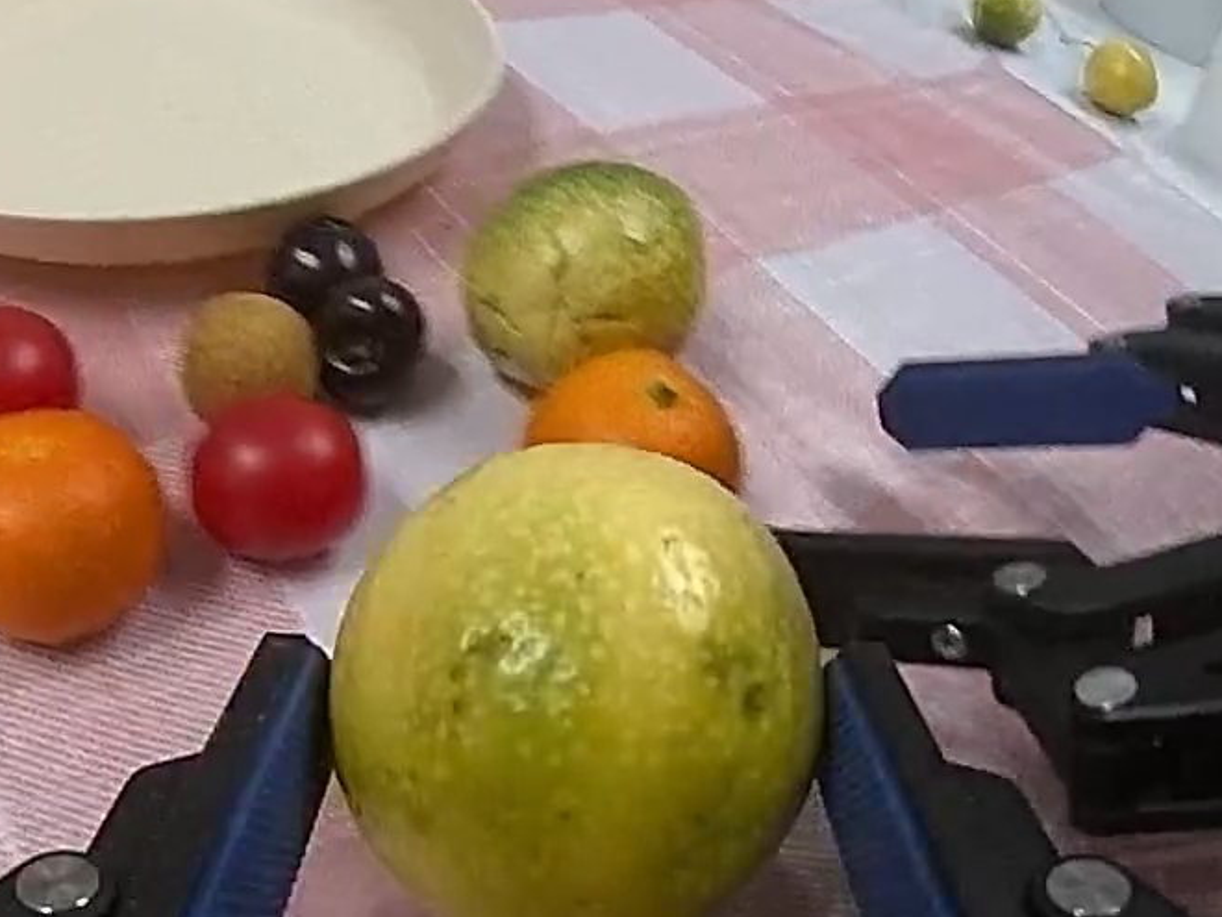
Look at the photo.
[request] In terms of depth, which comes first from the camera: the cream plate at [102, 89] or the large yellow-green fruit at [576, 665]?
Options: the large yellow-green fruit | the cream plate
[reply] the large yellow-green fruit
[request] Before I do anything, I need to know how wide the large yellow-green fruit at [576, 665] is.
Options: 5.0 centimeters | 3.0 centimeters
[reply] 5.0 centimeters
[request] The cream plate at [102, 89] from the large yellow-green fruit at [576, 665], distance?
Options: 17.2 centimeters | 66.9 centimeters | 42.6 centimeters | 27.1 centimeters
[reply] 27.1 centimeters
